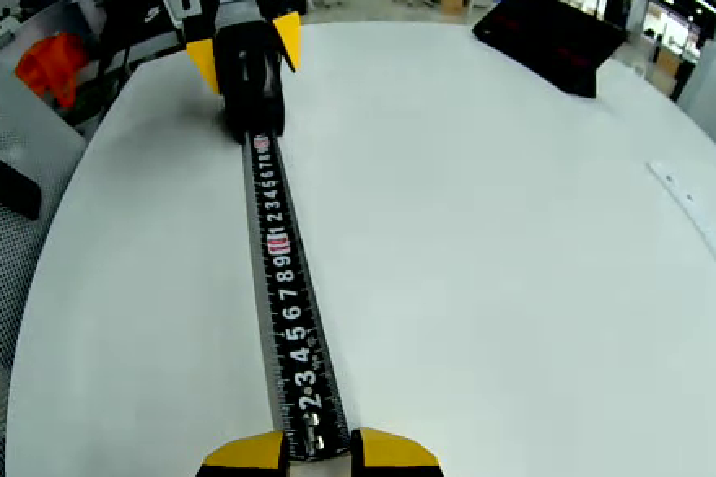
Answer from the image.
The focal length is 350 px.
Input: Set the gripper width for the tape measure: how wide is it?
[A] 0.027 m
[B] 0.009 m
[C] 0.016 m
Output: A
